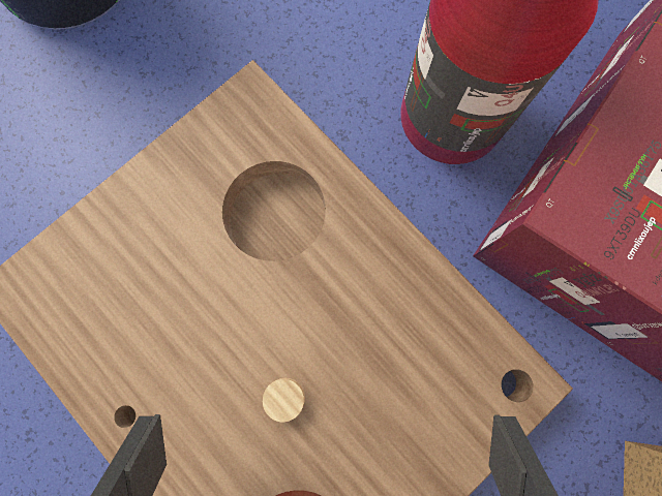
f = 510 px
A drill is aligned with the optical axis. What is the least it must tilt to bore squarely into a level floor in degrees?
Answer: 11
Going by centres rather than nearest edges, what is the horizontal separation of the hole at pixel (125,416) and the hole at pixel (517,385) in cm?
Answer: 14
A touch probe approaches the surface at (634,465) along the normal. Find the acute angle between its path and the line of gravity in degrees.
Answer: 90
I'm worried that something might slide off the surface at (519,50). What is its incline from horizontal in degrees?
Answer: 66
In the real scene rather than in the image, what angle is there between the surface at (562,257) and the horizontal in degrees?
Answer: 90
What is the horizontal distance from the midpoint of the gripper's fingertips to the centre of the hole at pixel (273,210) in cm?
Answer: 8
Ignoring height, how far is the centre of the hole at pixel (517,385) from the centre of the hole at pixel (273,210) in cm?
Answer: 11
